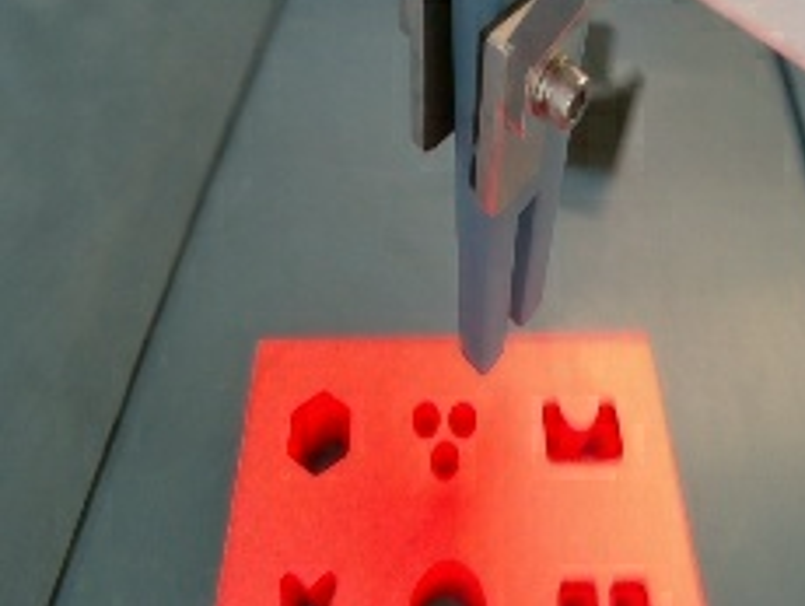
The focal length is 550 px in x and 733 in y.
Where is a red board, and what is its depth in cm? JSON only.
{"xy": [379, 481], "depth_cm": 28.2}
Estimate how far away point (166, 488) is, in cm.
32.8
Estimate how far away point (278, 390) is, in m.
0.30
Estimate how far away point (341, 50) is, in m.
0.52
